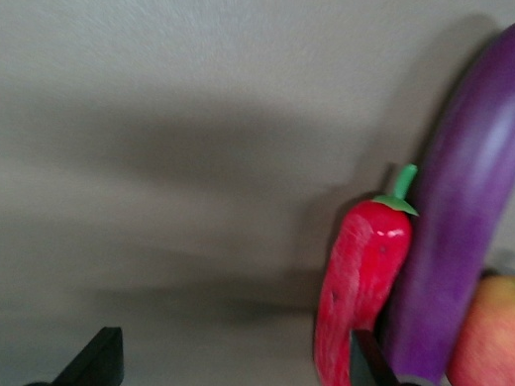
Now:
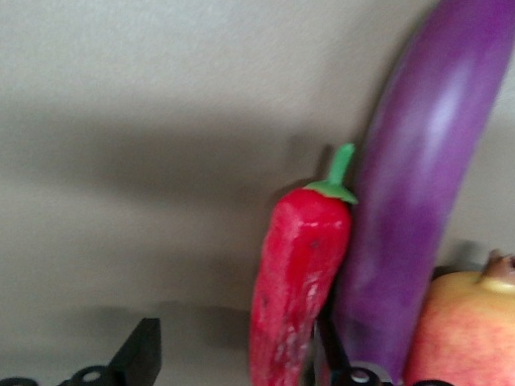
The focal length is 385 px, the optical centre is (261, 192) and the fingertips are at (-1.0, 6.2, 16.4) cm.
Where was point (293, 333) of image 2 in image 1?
[360, 324]
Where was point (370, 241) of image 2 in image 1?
[429, 245]
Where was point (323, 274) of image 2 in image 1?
[388, 274]
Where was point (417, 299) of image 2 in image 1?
[470, 297]
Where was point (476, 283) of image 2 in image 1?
out of view
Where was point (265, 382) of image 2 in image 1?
[333, 364]
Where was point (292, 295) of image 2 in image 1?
[361, 292]
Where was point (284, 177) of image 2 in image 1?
[351, 190]
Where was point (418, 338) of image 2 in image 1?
[465, 333]
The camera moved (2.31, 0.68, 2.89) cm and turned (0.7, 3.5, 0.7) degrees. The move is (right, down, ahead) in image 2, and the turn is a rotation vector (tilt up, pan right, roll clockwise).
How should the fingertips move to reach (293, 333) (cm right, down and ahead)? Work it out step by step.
Match in image 1: (360, 324)
Lens distortion: small
With the camera's turn undone = (360, 324) rotated by (-0.7, -3.5, -0.7) degrees = (337, 326)
Disparity in x = 337 - 293 = 44 px
Pixels from centre = 337 - 261 = 76 px
Depth = (focal length × move right - pixels from centre × move ahead) / disparity = (385 × 2.31 - 76 × 2.89) / 44 = (889.35 - 219.64) / 44 = 669.71 / 44 = 15.2 cm
Right of the camera = (x - centre x) × depth / focal length = (293 - 261) × 15.2 / 385 = 1.3 cm
Down from the camera = (y - centre y) × depth / focal length = (333 - 192) × 15.2 / 385 = 5.6 cm
From the fingertips = (right, down, depth) - fingertips = (1.3, 5.6, 15.2) - (-1.0, 6.2, 16.4) = (2.3, -0.6, -1.2) cm
Between the fingers? maybe
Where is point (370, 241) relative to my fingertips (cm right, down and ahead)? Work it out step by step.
Match in image 1: (429, 245)
Lens distortion: small
With the camera's turn undone = (429, 245) rotated by (-0.7, -3.5, -0.7) degrees = (403, 247)
Disparity in x = 403 - 370 = 33 px
Pixels from centre = 403 - 261 = 142 px
Depth = (focal length × move right - pixels from centre × move ahead) / disparity = (385 × 2.31 - 142 × 2.89) / 33 = (889.35 - 410.38) / 33 = 478.97 / 33 = 14.5 cm
Right of the camera = (x - centre x) × depth / focal length = (370 - 261) × 14.5 / 385 = 4.1 cm
Down from the camera = (y - centre y) × depth / focal length = (241 - 192) × 14.5 / 385 = 1.8 cm
From the fingertips = (right, down, depth) - fingertips = (4.1, 1.8, 14.5) - (-1.0, 6.2, 16.4) = (5.1, -4.4, -1.9) cm
Between the fingers? no
